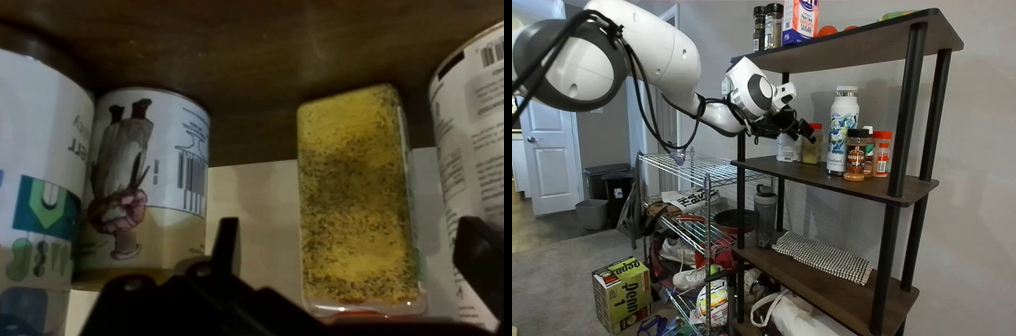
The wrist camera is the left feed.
Input: Give your best guess for how wide the spice bottle at (x=354, y=185) is. [mm]
Output: Probably around 54 mm.
Input: Tell me the actual length of the spice bottle at (x=354, y=185). [mm]
Output: It's about 112 mm long.
Input: Can you tell how far the spice bottle at (x=354, y=185) is from the camera (mm)?
Output: That's 196 mm.
